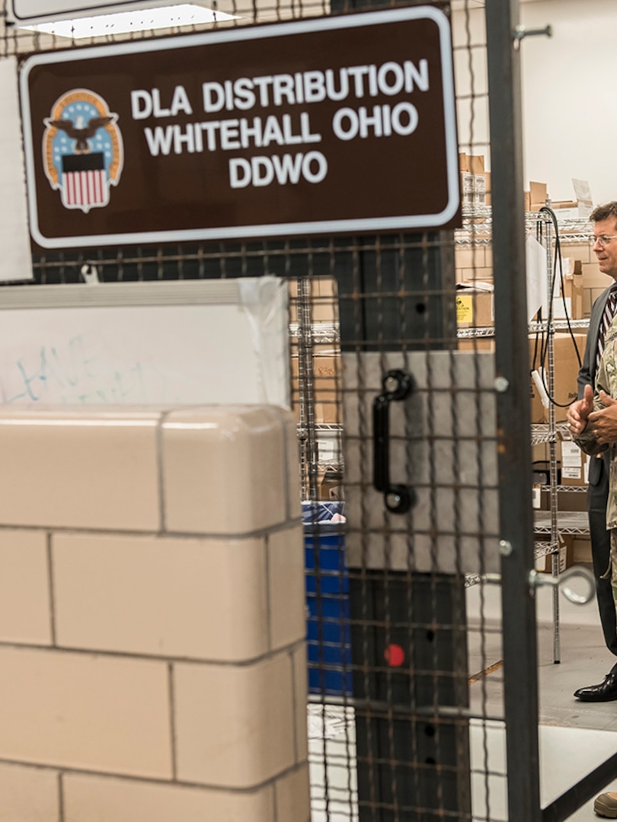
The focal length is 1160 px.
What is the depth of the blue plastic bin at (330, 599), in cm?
125.1
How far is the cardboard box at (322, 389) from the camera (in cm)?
123.5
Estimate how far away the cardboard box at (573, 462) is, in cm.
553.1
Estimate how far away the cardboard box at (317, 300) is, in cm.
123.4
